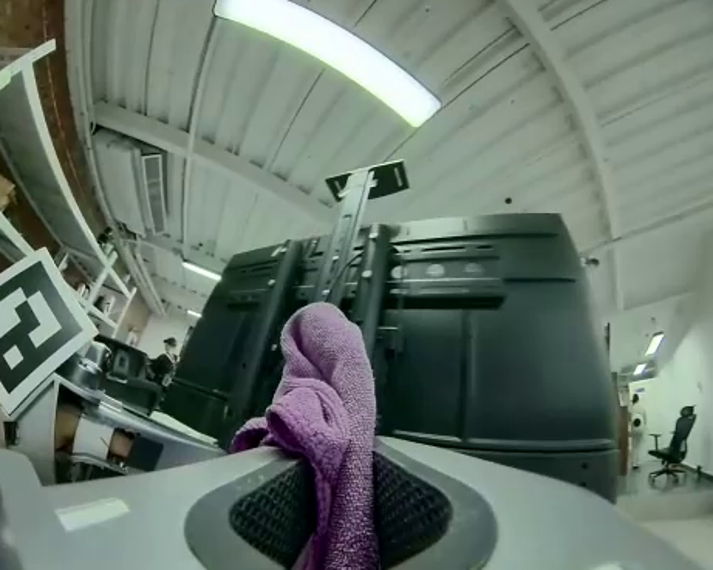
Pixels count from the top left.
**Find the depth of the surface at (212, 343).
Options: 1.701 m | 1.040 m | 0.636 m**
0.636 m

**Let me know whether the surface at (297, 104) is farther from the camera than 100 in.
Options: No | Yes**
No

